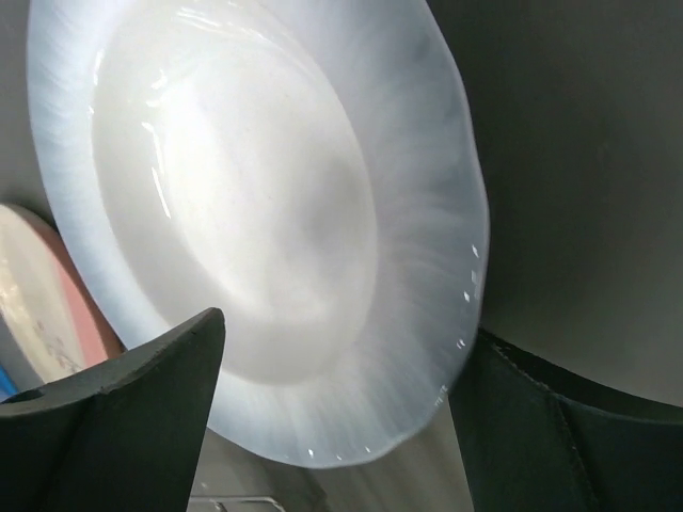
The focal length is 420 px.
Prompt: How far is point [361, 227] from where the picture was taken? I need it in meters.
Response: Roughly 0.128 meters

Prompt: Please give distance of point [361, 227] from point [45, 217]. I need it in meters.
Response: Roughly 0.299 meters

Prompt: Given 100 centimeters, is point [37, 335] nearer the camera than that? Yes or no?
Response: Yes

